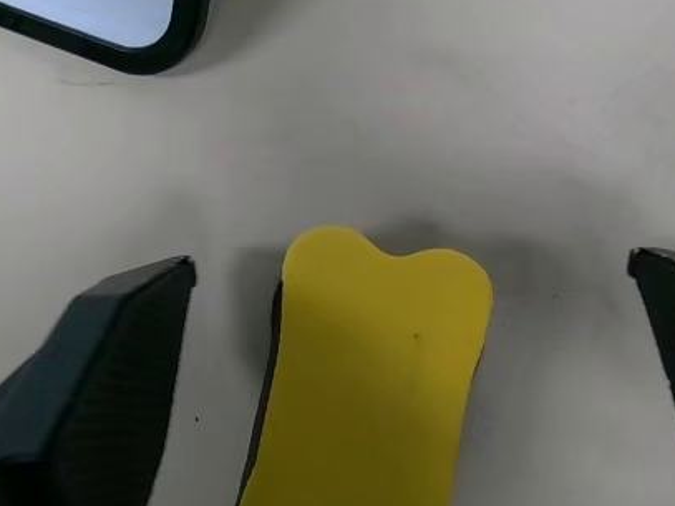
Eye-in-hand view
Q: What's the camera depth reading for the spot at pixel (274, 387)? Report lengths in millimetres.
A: 101 mm
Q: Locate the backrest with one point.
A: Not visible
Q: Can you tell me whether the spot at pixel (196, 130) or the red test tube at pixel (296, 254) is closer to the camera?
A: No red test tube in this image
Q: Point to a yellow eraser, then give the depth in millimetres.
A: (370, 405), 98 mm
